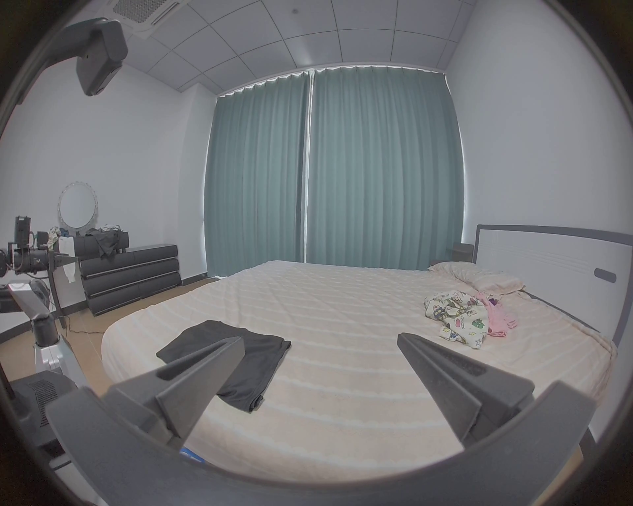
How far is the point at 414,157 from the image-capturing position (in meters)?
1.549

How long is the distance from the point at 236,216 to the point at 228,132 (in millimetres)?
1259

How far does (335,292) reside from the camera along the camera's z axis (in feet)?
2.982

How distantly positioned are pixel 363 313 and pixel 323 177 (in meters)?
1.565

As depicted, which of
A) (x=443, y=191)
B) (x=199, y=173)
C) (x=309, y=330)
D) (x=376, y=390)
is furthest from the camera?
(x=199, y=173)

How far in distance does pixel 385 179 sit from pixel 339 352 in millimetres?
1755

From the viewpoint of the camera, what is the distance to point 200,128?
1829 mm

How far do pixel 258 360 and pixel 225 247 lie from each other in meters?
2.211

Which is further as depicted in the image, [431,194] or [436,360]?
[431,194]

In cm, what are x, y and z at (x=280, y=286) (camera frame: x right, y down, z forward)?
(-20.3, 19.4, 96.4)

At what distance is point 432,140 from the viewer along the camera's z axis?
1.460m

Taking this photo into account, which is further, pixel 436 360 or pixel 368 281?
pixel 368 281

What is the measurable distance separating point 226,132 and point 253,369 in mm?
2838

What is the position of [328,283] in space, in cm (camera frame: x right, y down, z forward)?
(7.8, 19.1, 105.2)

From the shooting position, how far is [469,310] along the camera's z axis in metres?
0.487

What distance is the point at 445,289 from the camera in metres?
0.871

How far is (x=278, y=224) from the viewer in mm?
2019

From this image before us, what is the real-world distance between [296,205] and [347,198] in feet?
1.902

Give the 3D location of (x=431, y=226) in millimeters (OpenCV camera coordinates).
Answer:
(1263, -291, 1639)

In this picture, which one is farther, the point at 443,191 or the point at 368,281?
the point at 443,191

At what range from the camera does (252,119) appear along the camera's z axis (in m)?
1.868

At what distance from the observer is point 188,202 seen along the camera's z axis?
6.310 feet

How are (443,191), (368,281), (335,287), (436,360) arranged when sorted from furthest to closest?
(443,191), (368,281), (335,287), (436,360)
